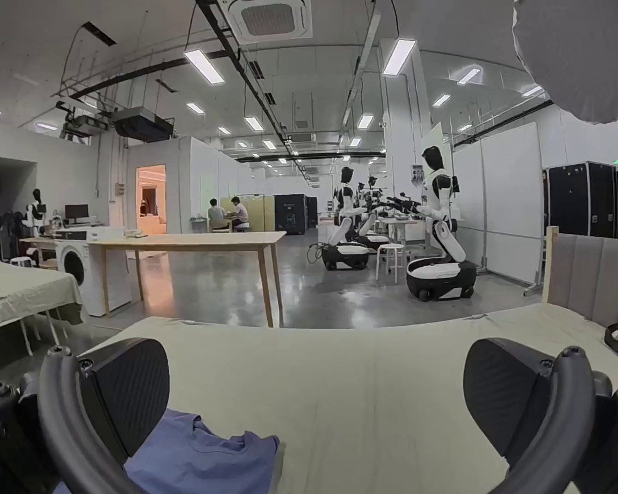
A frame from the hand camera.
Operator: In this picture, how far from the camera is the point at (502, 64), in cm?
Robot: 490.5
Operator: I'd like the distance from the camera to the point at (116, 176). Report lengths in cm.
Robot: 614.3
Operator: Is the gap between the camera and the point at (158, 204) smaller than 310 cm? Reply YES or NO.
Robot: NO
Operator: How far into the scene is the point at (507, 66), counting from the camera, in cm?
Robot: 495.4
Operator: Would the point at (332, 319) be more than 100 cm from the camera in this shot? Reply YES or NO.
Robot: YES
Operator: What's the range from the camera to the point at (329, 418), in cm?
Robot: 56.5
